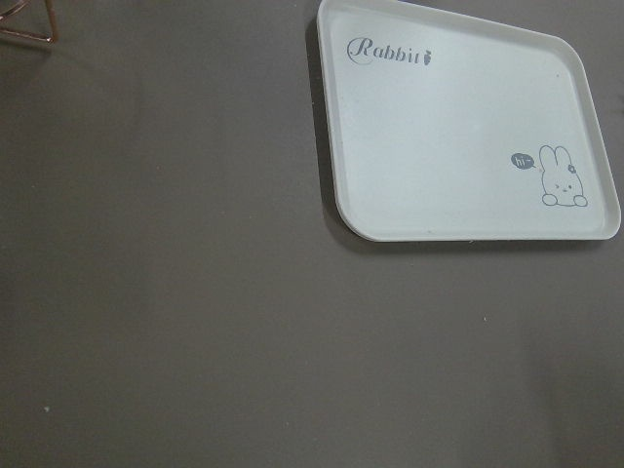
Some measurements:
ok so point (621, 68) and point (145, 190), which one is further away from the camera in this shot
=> point (621, 68)
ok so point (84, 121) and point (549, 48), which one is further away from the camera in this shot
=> point (549, 48)
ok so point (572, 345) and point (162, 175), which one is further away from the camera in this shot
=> point (572, 345)
